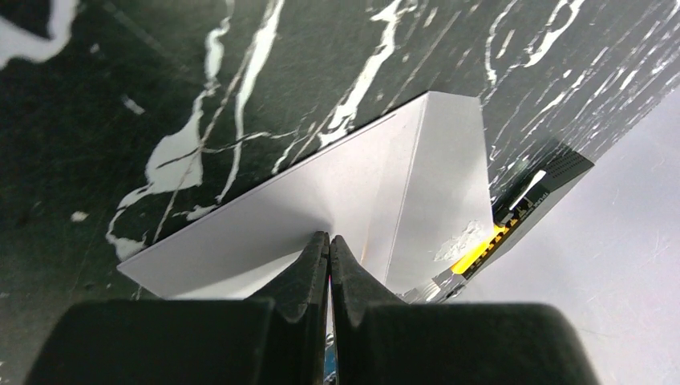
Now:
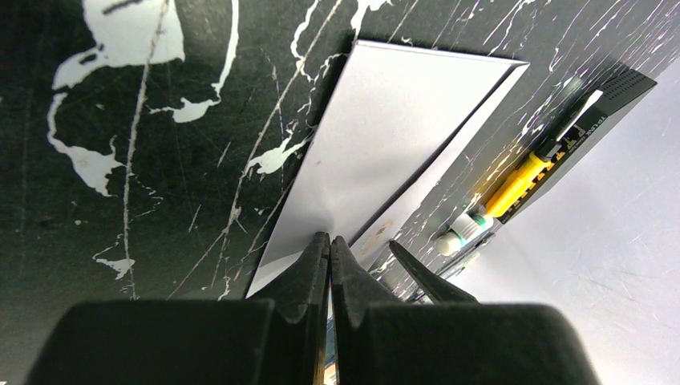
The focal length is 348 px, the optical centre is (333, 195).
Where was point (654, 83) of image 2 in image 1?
[592, 165]
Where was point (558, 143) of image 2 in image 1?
[511, 211]
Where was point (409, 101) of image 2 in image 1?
[365, 192]
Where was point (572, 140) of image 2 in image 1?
[523, 210]
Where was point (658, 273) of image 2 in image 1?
[614, 332]
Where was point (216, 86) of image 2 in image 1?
[216, 195]
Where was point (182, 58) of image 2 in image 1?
[196, 182]
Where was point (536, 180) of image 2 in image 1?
[493, 241]
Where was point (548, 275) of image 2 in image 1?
hidden
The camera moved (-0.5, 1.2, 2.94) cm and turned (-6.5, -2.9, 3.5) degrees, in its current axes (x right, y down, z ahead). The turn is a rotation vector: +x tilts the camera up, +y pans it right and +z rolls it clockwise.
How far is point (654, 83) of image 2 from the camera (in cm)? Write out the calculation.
Same point in image 1: (592, 165)
Lens distortion: small
Corrected for the turn = (592, 165) rotated by (6.5, 2.9, -3.5) degrees = (622, 105)
Disparity in x = 622 − 654 = -32 px
Pixels from centre = 622 − 333 = 289 px
Depth = (focal length × move right − pixels from centre × move ahead) / disparity = (348 × (-0.5) − 289 × 2.94) / (-32) = (-174 − 849.66) / (-32) = -1023.66 / (-32) = 32.0 cm
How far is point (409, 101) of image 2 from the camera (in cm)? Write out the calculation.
Same point in image 1: (365, 192)
Lens distortion: small
Corrected for the turn = (365, 192) rotated by (6.5, 2.9, -3.5) degrees = (382, 150)
Disparity in y = 150 − 101 = 49 px
Pixels from centre = 150 − 195 = -45 px
Depth = (focal length × move down − pixels from centre × move ahead) / disparity = (348 × 1.2 − (-45) × 2.94) / 49 = (417.6 − (-132.3)) / 49 = 549.9 / 49 = 11.2 cm
